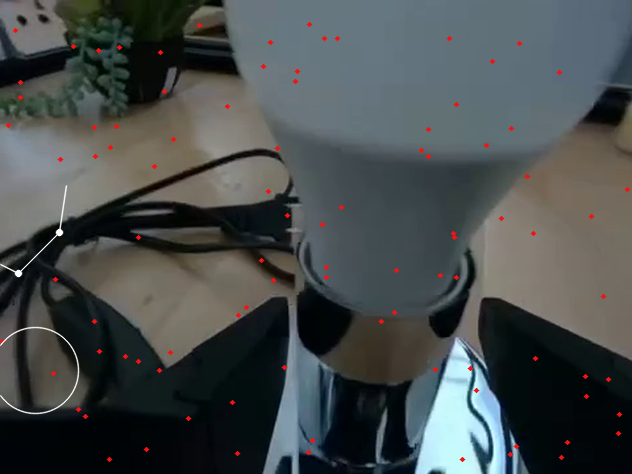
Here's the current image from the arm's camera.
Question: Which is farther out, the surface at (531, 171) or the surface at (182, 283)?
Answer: the surface at (531, 171)

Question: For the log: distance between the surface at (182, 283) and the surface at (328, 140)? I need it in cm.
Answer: 16.8 centimeters

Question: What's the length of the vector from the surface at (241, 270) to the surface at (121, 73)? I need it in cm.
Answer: 24.5 centimeters

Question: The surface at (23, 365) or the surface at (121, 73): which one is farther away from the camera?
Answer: the surface at (121, 73)

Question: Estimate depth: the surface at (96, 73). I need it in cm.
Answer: 36.9 centimeters

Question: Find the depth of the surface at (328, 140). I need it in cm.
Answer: 5.5 centimeters

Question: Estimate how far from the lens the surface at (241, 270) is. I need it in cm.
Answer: 21.4 centimeters

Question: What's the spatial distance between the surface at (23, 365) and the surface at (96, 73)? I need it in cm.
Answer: 28.5 centimeters

